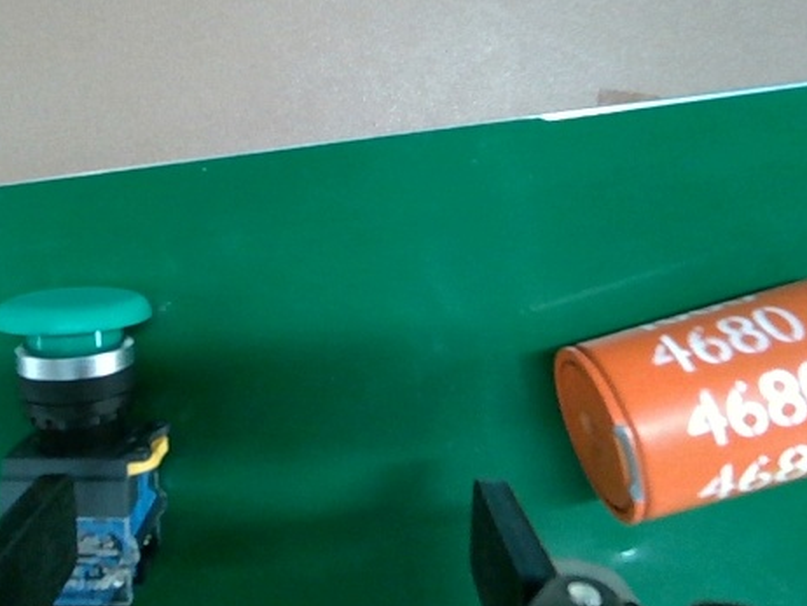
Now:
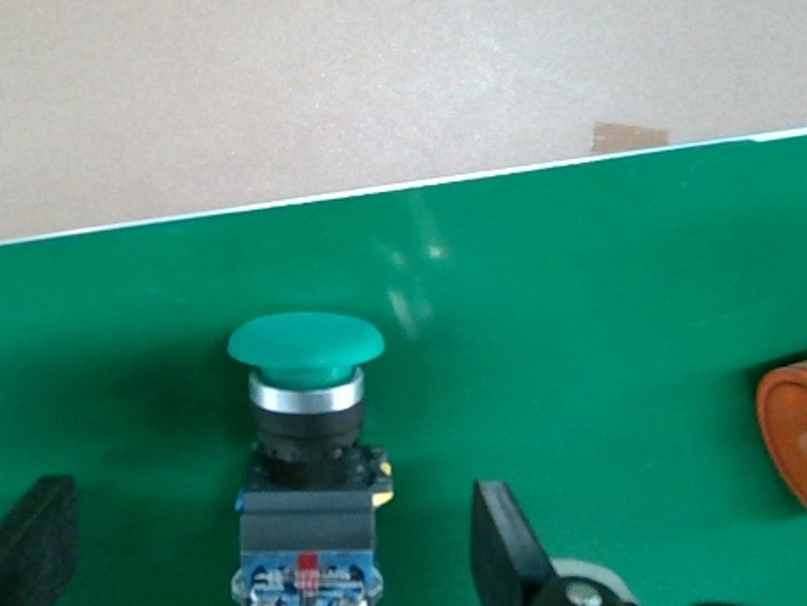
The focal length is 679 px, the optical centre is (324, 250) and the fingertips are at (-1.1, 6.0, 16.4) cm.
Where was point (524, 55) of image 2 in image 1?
[529, 21]
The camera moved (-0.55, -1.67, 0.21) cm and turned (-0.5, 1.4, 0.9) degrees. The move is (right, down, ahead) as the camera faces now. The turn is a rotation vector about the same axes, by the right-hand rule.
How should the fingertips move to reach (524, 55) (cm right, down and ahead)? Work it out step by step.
In image 1: (529, 21)
Lens distortion: small
Without the rotation = (529, 21) rotated by (0.5, -1.4, -0.9) degrees = (508, 13)
Disparity in y = 13 − 55 = -42 px
Pixels from centre = 13 − 250 = -237 px
Depth = (focal length × move down − pixels from centre × move ahead) ÷ disparity = (679 × (-1.67) − (-237) × 0.21) ÷ (-42) = (-1133.93 − (-49.77)) ÷ (-42) = -1084.16 ÷ (-42) = 25.8 cm
Right of the camera ≈ 7.7 cm
Down from the camera ≈ -7.5 cm
From the fingertips = (right, down, depth) − fingertips = (7.7, -7.5, 25.8) − (-1.1, 6.0, 16.4) = (8.8, -13.5, 9.4) cm
If I closed now, would that point be between the fingertips? no
